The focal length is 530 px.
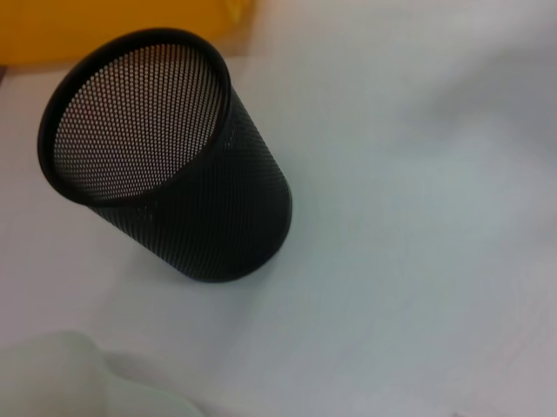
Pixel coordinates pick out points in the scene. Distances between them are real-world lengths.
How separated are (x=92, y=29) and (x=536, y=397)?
1.060 feet

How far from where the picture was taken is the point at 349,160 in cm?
28.9

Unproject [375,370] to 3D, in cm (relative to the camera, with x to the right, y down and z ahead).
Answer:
(4.6, 7.2, 24.0)

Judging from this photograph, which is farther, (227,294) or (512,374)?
(227,294)

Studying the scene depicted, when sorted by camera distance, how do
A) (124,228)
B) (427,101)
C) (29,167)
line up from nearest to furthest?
(124,228), (427,101), (29,167)

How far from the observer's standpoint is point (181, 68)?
9.23 inches

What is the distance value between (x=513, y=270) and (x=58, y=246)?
0.824 feet

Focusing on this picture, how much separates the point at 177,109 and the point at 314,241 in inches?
3.75

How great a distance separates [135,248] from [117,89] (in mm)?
101

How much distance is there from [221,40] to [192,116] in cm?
13.0

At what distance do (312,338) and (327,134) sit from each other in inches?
4.54

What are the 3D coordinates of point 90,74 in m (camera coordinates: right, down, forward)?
(-0.079, -0.060, 0.232)

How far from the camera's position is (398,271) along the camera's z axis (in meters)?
0.256

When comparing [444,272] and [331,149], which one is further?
[331,149]

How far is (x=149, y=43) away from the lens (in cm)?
23.0

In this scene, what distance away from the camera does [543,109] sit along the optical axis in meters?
0.269

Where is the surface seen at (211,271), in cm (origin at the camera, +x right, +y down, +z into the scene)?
(-3.1, 3.0, 26.4)

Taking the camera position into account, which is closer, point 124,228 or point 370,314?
point 124,228

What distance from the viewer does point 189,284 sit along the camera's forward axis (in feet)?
0.938

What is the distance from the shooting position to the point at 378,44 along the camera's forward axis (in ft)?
1.039

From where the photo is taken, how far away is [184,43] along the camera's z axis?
0.223 m

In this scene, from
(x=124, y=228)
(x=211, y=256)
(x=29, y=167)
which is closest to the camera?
(x=124, y=228)

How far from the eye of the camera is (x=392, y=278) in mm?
255
